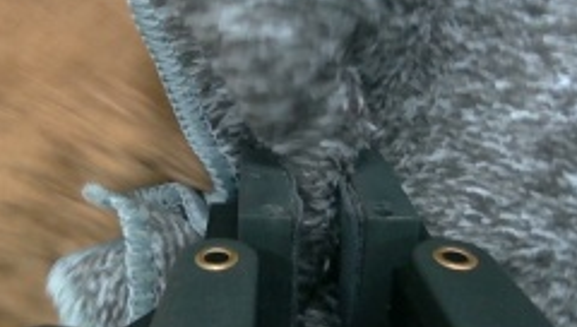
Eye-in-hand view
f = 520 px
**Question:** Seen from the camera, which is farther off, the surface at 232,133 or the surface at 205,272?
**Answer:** the surface at 232,133

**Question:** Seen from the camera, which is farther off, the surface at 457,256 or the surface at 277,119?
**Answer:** the surface at 277,119

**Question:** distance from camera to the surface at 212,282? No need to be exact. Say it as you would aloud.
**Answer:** sixty-nine millimetres

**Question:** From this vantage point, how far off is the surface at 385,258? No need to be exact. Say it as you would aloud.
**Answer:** eighty-three millimetres

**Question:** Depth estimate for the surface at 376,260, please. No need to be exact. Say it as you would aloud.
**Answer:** eighty-three millimetres

